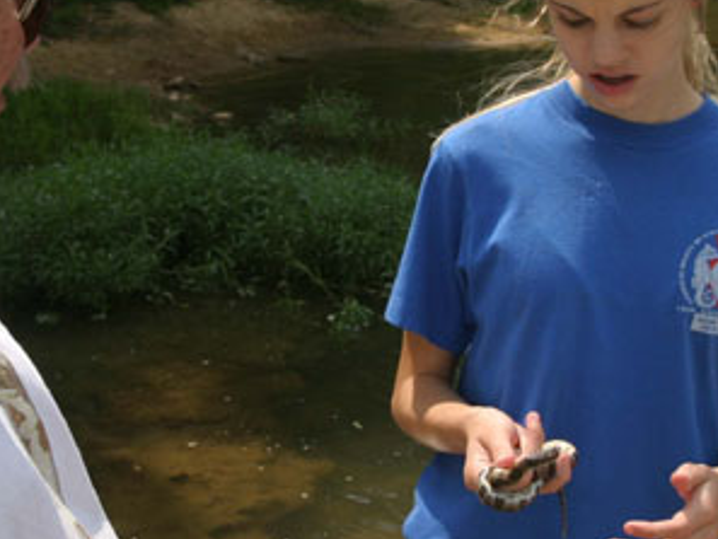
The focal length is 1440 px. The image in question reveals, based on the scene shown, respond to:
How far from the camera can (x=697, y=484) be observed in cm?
190

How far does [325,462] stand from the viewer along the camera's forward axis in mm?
5249

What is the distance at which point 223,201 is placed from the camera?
726cm

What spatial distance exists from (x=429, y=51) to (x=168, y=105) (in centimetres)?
519

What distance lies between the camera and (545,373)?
203 centimetres

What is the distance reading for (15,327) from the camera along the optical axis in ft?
21.4

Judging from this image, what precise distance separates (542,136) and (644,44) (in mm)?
194

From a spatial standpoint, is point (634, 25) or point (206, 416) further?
point (206, 416)

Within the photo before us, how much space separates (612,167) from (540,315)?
236 mm

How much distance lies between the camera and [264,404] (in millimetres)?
5764

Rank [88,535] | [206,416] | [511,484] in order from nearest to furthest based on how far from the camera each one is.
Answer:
[88,535]
[511,484]
[206,416]

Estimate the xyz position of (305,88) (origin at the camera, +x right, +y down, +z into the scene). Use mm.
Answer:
(-516, -1746, 13833)

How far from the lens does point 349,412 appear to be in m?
5.72

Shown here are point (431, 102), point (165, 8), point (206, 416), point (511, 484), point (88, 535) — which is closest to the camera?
point (88, 535)

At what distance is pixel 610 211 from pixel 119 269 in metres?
4.87

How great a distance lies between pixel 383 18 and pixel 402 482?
13677 mm

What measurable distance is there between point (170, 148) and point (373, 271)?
4.72 feet

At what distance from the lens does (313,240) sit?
23.3 ft

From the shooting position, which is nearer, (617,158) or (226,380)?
(617,158)

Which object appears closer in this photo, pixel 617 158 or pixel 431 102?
pixel 617 158

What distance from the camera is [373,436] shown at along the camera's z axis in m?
5.51

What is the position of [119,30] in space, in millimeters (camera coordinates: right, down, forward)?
(-2452, -2450, 14629)

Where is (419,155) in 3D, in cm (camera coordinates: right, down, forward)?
(44, -84, 1067)
